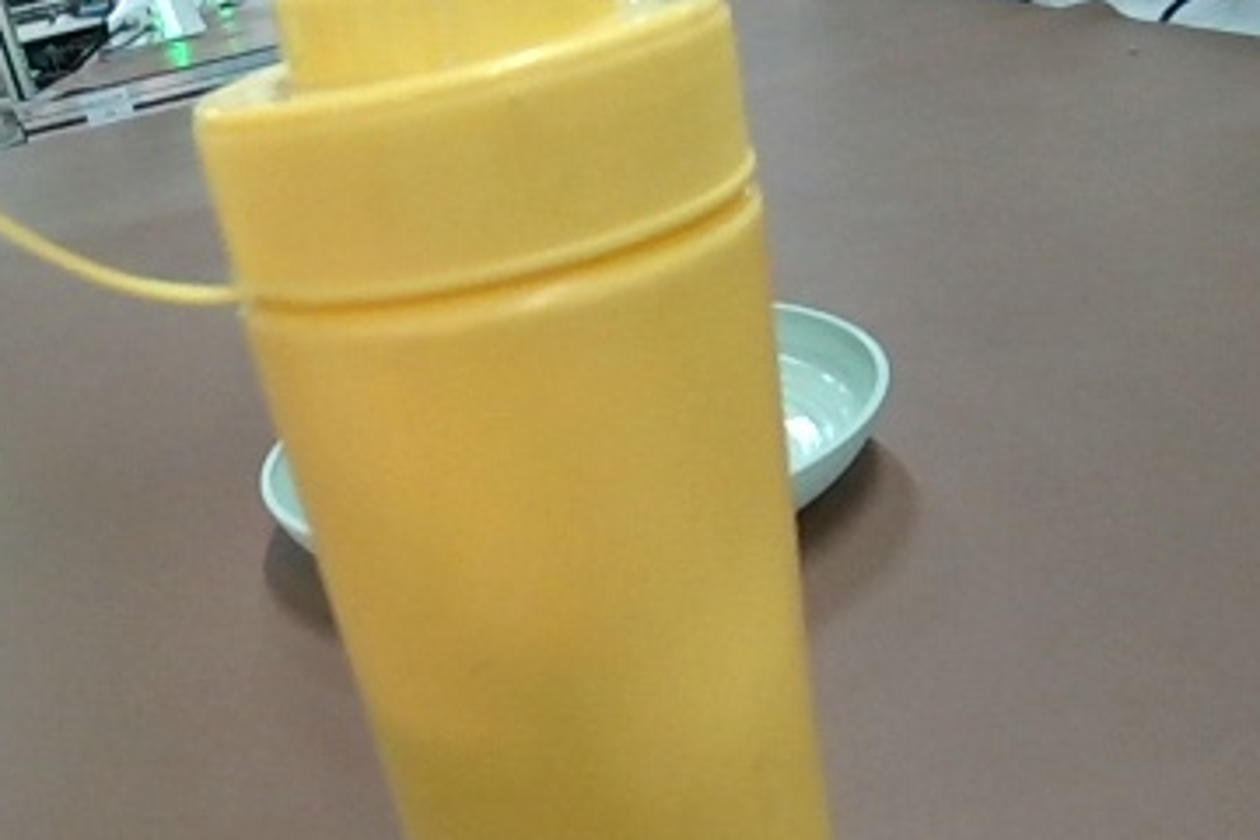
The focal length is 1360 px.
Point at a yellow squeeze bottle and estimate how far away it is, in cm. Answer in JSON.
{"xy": [481, 187], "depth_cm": 13.1}
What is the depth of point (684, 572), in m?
0.15
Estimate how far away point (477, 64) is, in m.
0.13
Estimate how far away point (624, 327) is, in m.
0.14
